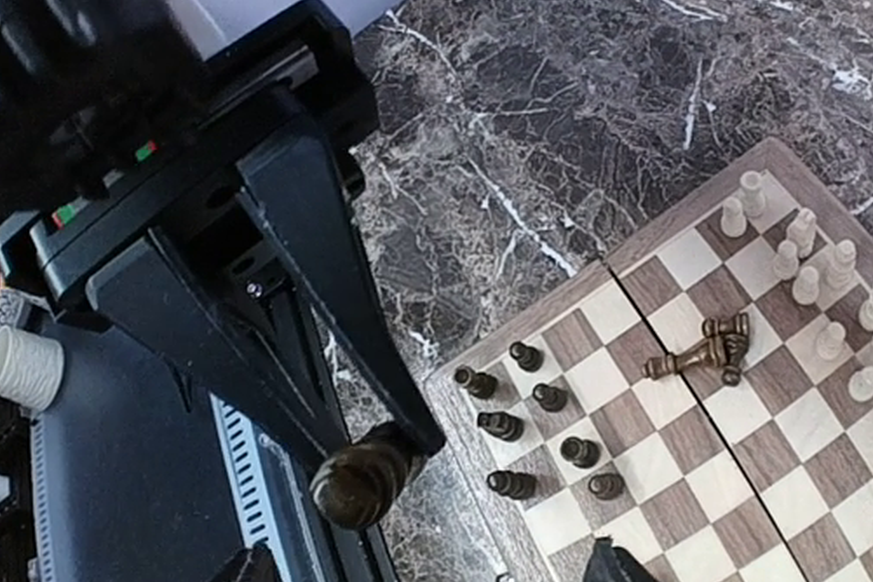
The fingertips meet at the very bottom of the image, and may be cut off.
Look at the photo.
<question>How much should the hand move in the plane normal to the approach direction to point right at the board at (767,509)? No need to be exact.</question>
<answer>right by 0.18 m, down by 0.14 m</answer>
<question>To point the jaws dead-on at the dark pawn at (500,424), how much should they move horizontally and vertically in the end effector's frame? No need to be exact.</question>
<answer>right by 0.04 m, down by 0.13 m</answer>
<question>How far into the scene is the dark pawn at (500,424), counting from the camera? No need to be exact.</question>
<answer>around 0.33 m</answer>
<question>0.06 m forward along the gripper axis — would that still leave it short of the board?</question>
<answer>yes</answer>
